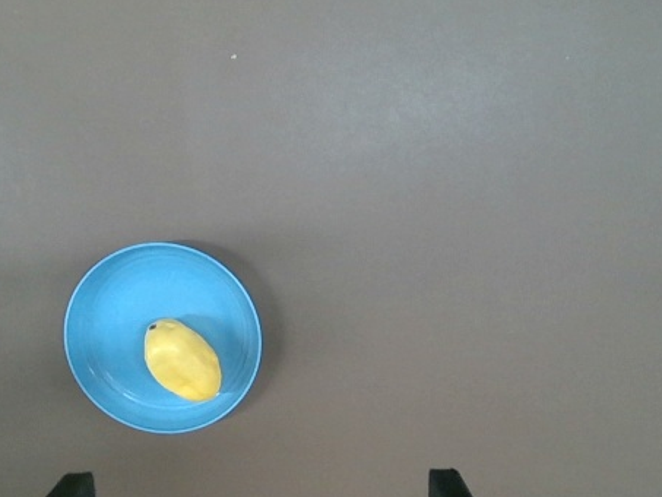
plate (x, y): (108, 313)
lens-to-spot at (380, 173) distance (centimeters): 55.5
potato visible: yep
